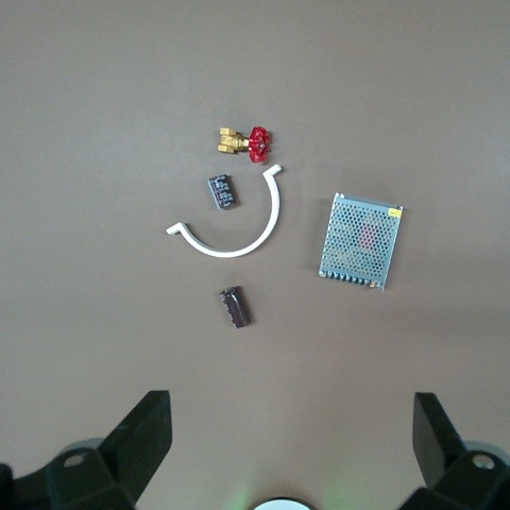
(1) Which direction, left or right as seen in the image, should the small dark rectangular capacitor at (x=233, y=298) be nudged to get it farther from the perforated metal power supply at (x=362, y=225)?
1: left
2: right
Solution: 1
(2) Suppose the perforated metal power supply at (x=362, y=225) and the small dark rectangular capacitor at (x=233, y=298) trade spots. Would the perforated metal power supply at (x=362, y=225) then be the one farther left in the image?
1: no
2: yes
Solution: 2
